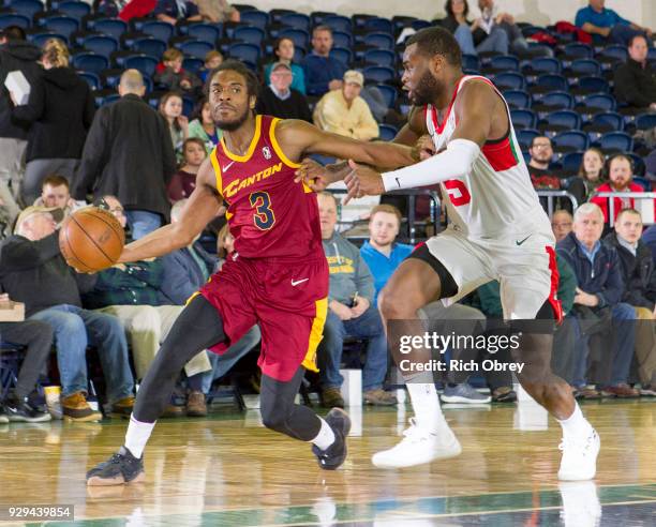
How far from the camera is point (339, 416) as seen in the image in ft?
18.0

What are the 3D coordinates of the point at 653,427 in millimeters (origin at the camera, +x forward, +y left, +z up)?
(7340, -1962, -992)

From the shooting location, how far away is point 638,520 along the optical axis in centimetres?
370

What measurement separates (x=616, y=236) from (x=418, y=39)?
5.79m

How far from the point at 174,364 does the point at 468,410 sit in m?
4.32

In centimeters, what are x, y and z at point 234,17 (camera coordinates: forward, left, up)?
(1597, 123, 323)

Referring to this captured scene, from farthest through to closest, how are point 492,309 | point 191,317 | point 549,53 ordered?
point 549,53 → point 492,309 → point 191,317

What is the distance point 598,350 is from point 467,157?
589cm

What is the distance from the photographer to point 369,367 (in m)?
9.23

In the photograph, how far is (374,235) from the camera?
9.48 m

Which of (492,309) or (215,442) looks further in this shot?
(492,309)

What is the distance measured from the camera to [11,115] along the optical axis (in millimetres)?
9781

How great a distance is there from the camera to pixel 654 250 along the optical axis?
434 inches

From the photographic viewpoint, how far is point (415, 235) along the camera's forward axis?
35.8 feet

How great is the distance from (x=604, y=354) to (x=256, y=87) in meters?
5.90

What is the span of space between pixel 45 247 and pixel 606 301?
469 cm

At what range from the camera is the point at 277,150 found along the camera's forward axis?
16.4ft

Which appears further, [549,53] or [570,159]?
[549,53]

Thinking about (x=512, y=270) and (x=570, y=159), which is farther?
(x=570, y=159)

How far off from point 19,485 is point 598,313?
21.1ft

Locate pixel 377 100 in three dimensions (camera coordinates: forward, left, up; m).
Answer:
(13.80, -0.57, 1.85)

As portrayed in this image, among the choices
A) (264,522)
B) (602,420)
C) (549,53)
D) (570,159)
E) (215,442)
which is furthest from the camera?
(549,53)

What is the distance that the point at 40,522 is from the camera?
3.74m
